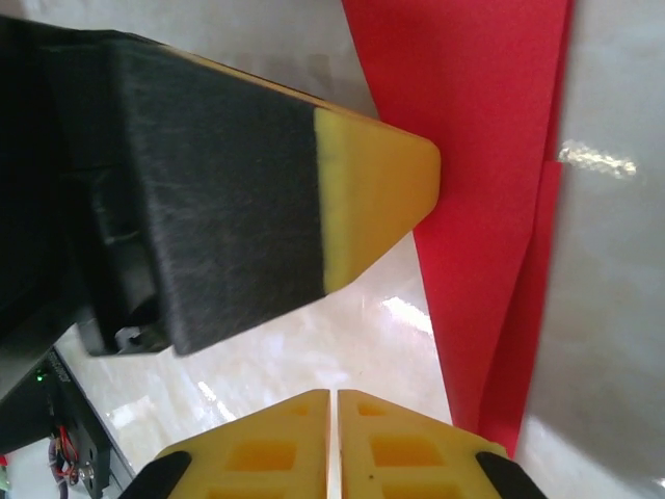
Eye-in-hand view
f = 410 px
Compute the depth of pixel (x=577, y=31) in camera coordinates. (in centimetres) around 7.9 cm
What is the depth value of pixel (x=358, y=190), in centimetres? around 7.6 cm
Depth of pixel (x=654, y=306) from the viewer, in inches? around 3.1 in
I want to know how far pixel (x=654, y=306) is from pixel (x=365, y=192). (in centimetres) around 6.0 cm
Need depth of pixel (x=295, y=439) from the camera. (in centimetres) around 6.9 cm
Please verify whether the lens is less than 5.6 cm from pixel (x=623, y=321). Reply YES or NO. NO
